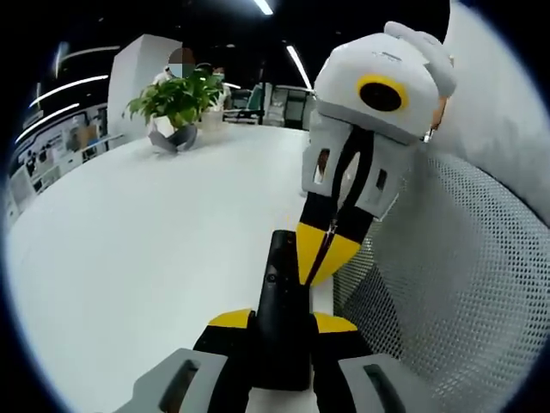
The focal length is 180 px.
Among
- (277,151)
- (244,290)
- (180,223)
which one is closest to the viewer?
(244,290)

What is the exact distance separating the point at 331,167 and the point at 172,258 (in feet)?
0.543

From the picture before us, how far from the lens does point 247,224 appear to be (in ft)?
0.717

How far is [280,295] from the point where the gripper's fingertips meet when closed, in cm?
0.6

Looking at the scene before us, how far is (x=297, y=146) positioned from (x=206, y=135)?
35.6cm

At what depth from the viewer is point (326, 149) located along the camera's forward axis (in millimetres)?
116

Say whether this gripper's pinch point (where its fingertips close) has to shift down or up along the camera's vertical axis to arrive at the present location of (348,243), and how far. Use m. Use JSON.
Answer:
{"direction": "up", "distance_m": 0.036}

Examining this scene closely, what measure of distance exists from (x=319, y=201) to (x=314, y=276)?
5.4 cm

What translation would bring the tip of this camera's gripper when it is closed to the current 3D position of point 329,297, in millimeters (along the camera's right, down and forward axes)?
(41, 14, 20)

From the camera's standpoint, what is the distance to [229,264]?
163mm

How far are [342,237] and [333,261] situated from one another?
18mm

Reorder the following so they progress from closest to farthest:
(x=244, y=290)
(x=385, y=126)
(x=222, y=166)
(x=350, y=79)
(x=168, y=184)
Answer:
(x=350, y=79)
(x=385, y=126)
(x=244, y=290)
(x=168, y=184)
(x=222, y=166)

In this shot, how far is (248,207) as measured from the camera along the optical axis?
0.249 meters

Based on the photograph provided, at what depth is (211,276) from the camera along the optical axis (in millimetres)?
147

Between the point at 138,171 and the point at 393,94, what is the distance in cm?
49.9

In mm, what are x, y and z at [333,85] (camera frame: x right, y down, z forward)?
(27, -75, 77)

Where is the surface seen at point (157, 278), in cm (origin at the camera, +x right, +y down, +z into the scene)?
(-11.6, 5.2, 13.1)

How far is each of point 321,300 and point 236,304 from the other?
7.0 cm

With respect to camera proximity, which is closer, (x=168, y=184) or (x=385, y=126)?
(x=385, y=126)

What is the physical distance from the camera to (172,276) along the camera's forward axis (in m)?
0.137

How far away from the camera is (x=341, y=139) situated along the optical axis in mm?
112

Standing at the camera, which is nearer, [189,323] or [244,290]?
[189,323]

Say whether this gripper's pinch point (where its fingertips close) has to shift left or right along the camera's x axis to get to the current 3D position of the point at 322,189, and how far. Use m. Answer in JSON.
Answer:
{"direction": "right", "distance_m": 0.028}

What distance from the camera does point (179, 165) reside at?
14.69 inches

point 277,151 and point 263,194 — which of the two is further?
point 277,151

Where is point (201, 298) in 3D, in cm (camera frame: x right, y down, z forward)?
(-6.7, 6.2, 12.7)

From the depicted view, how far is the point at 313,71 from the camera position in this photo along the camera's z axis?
128.49 inches
